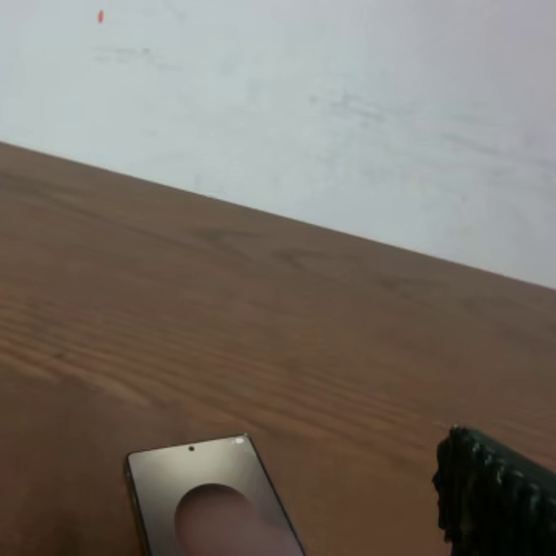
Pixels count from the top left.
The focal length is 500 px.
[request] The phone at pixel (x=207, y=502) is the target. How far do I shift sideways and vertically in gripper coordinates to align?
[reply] left: 0.1 centimetres, down: 14.8 centimetres
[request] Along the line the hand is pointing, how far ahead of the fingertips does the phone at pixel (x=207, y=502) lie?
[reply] 11.2 centimetres
